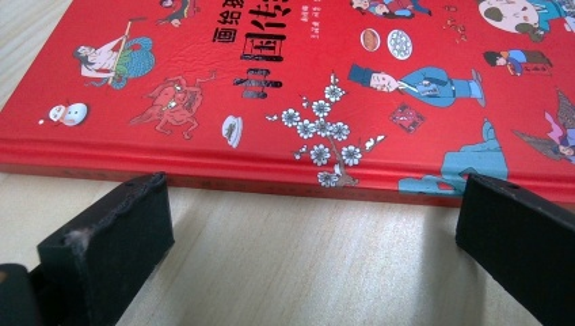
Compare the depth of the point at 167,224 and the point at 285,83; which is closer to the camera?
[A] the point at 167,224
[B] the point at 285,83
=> A
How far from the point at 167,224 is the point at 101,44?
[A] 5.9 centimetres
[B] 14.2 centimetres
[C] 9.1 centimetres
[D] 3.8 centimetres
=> C
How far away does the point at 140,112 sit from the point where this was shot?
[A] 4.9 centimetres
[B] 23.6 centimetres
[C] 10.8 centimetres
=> C
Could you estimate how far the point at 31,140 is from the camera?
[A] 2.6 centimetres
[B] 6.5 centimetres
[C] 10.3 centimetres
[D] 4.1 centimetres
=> C
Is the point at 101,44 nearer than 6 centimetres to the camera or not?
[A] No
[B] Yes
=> A
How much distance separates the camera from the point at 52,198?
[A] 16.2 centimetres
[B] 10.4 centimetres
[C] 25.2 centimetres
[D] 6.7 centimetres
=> B
